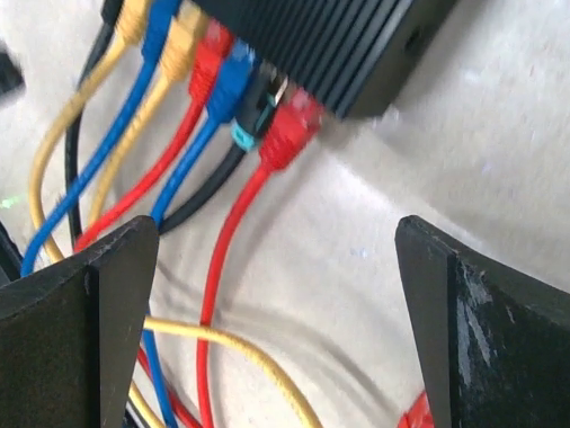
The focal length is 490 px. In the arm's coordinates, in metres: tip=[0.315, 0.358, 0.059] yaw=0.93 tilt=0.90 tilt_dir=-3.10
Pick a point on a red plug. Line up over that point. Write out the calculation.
Red plug: pixel (214, 47)
Spot straight below the gripper: (350, 228)
Gap right in the image ≈ -0.040 m
Gap up in the image ≈ 0.065 m
Image right, in the arm's axes = (cos(yaw), sin(yaw)) = (cos(0.93), sin(0.93)) = (0.598, 0.802)
Image up, in the arm's axes = (-sin(yaw), cos(yaw)) = (-0.802, 0.598)
Move = gap right × image right + gap up × image up = -0.040 × (0.598, 0.802) + 0.065 × (-0.802, 0.598) = (-0.076, 0.007) m
Goal = tip + move = (0.315, 0.358) + (-0.076, 0.007) = (0.239, 0.365) m
Length of the move = √((-0.076)² + 0.007²) = 0.076 m
Lined up already (within 0.02 m)? 0.076 ≥ 0.02, so no
